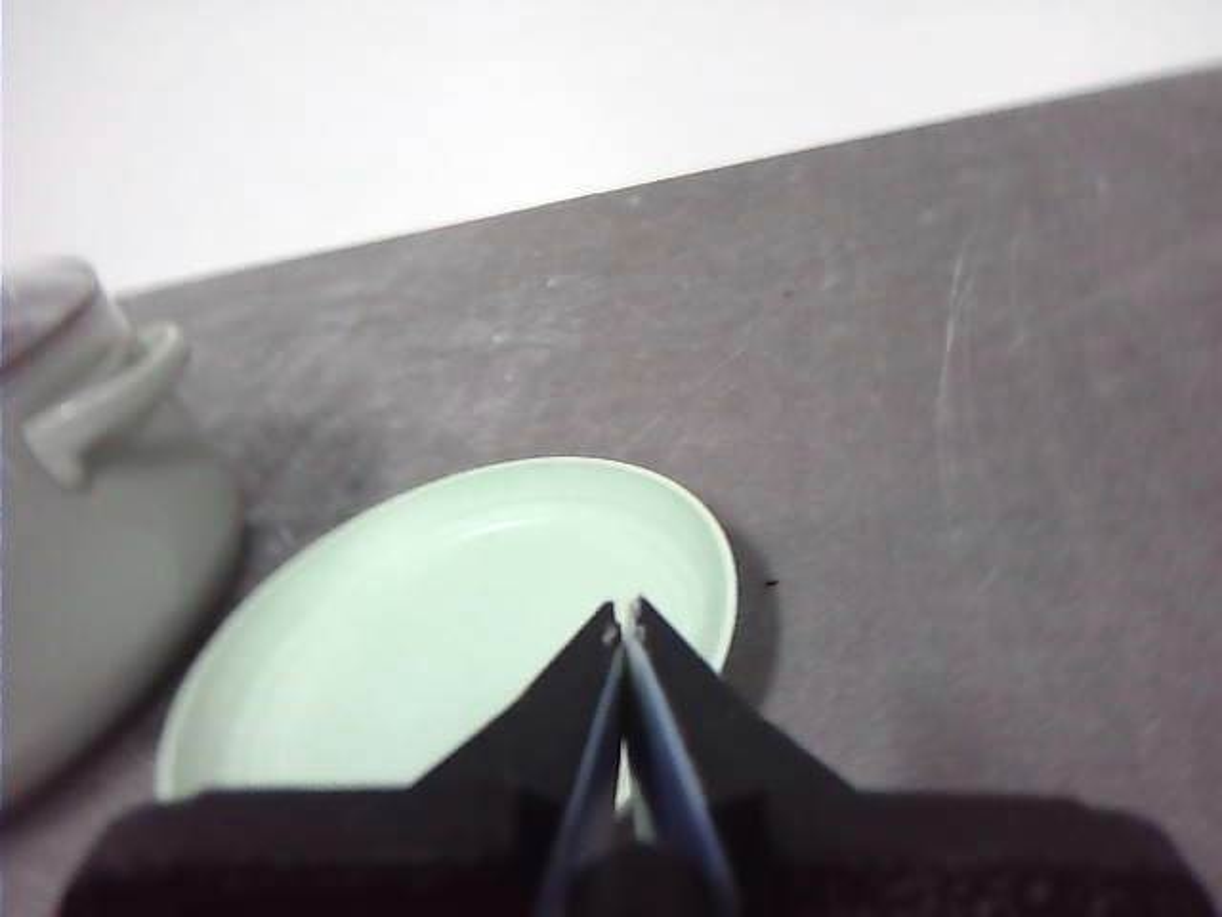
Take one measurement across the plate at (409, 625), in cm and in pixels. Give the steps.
Physical size ≈ 20.2 cm
Edges: (165, 727), (716, 522)
Apparent size = √((716 − 165)² + (727 − 522)²) = 588 px
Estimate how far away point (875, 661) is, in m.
0.272
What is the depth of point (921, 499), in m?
0.328
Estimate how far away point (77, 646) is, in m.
0.306
